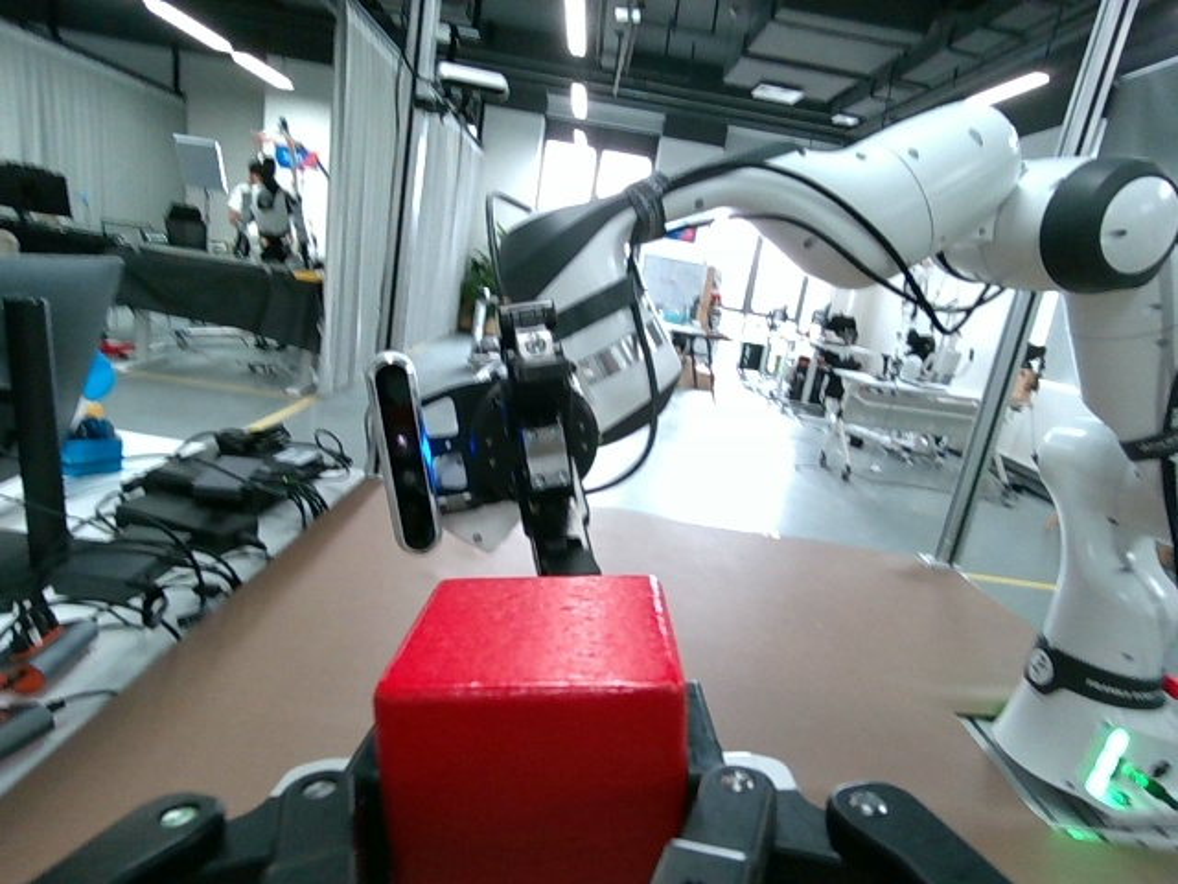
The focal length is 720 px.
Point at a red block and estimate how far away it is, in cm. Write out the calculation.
Position in the image: (534, 698)
Endpoints: (376, 730), (685, 730)
Size in pixels = 685 - 376 = 309 px
True size ~ 4.9 cm
Depth = focal length * true size / size in pixels = 720 * 4.9 / 309 = 11.4 cm
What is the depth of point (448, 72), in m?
1.201
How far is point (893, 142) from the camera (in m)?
0.566
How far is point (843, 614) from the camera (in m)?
1.198
